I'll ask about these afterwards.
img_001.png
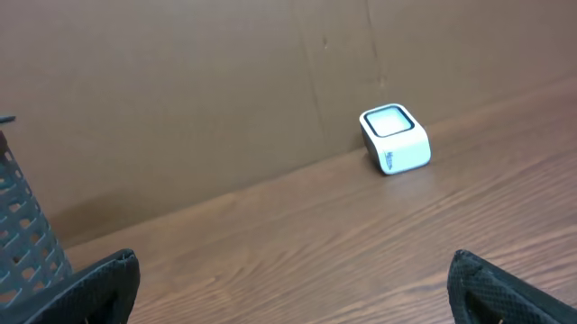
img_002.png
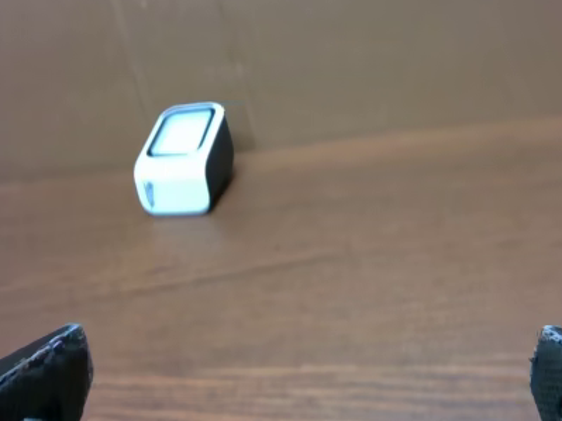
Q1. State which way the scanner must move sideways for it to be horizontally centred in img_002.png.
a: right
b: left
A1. a

